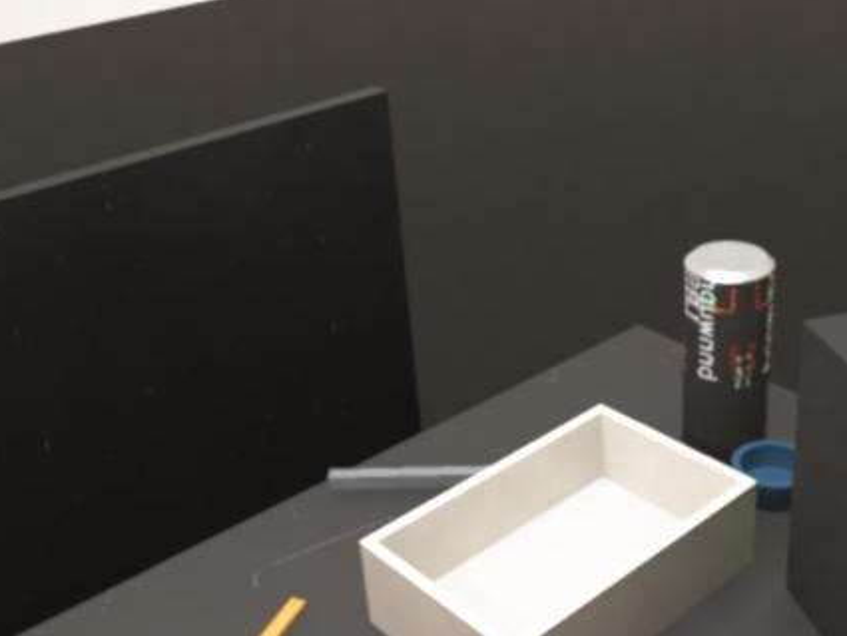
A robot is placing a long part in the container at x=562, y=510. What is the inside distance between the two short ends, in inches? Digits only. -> 6.7
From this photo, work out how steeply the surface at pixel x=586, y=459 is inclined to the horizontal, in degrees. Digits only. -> 90
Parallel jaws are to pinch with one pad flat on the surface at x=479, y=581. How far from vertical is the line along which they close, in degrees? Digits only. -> 0
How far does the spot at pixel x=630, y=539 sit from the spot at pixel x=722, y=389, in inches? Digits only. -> 4.3
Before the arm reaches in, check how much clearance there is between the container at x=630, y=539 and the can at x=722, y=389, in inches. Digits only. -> 2.1
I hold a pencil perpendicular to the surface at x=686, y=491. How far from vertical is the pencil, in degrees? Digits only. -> 90
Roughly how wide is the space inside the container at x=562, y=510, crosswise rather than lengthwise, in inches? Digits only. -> 4.1
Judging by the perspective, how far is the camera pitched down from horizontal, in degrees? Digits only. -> 27
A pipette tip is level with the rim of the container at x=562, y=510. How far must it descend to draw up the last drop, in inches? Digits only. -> 1.9
